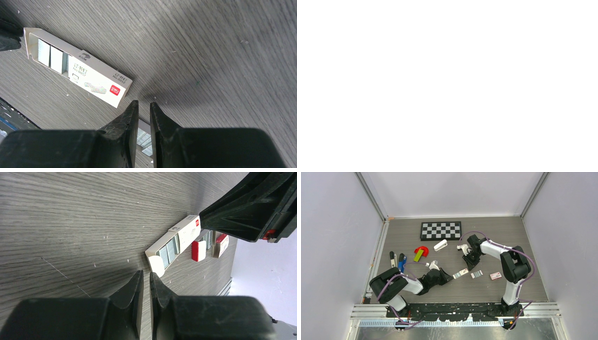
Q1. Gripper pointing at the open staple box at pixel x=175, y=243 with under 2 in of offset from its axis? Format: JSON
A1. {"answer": true}

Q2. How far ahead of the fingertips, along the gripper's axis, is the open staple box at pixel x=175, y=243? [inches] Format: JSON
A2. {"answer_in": 1.6}

